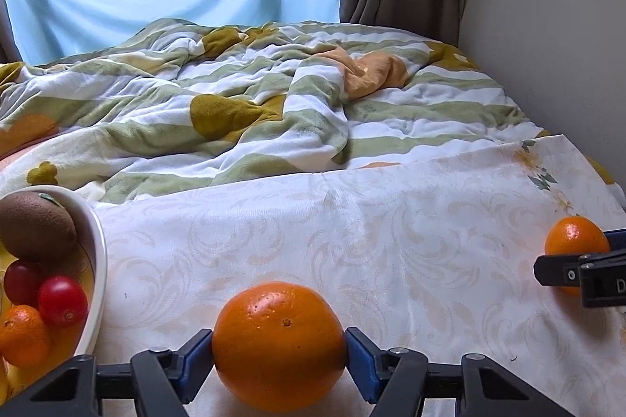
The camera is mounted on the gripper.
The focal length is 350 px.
> When you look at this photo, can you tell me which of the two, the kiwi near (35, 227) or the orange near (278, 340), is positioned farther away from the camera that took it?
The kiwi.
> I'm curious how wide the orange near (278, 340) is.
Roughly 51 millimeters.
> Give me the direct distance from the orange near (278, 340) to the white fruit bowl near (92, 241).
Roughly 128 millimeters.
> Find the distance between the white fruit bowl near (92, 241) and the camera.
Roughly 180 millimeters.
